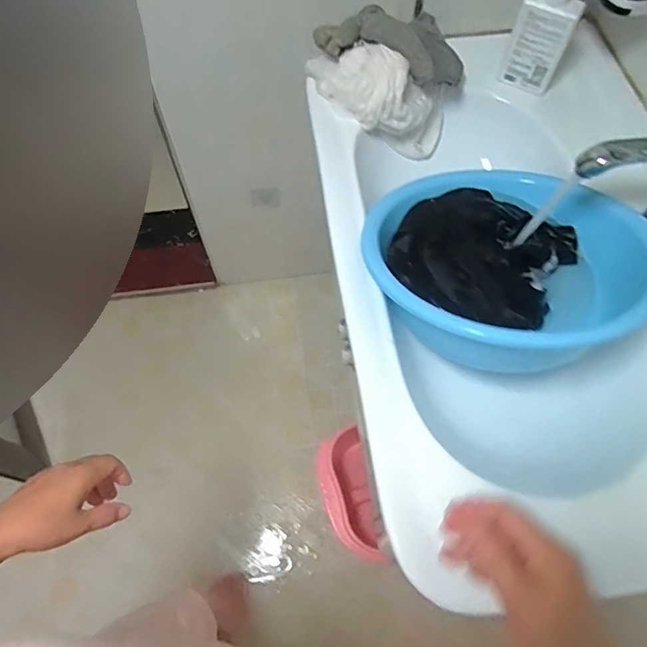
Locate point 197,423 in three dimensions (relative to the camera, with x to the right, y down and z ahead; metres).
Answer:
(-0.344, 0.271, 1.347)

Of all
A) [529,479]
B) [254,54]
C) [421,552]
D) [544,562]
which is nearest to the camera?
[544,562]

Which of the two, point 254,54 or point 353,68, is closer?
point 353,68

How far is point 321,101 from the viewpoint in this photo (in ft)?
2.339

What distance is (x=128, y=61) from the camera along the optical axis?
0.736m

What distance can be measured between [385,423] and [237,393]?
917 mm

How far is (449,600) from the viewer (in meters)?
0.433

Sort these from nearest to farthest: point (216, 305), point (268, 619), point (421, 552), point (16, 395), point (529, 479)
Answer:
1. point (421, 552)
2. point (529, 479)
3. point (16, 395)
4. point (268, 619)
5. point (216, 305)

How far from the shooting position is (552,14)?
2.159ft

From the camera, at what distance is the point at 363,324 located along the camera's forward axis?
1.912ft

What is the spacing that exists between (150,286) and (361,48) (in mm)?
1025

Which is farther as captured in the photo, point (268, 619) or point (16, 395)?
point (268, 619)

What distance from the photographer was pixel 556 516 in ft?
1.664

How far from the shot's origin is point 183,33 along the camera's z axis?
826 mm

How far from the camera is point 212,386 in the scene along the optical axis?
4.597 ft

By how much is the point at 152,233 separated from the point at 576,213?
124.7 centimetres

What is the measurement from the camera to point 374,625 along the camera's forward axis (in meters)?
1.009

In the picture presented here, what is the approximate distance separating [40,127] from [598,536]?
0.814 metres

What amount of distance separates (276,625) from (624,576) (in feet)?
2.574

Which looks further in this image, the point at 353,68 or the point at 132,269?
the point at 132,269

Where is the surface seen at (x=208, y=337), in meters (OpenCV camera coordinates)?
(-0.335, 0.042, 1.442)

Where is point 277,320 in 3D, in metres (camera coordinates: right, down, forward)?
(-0.138, -0.009, 1.472)

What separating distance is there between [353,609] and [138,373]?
0.808 meters
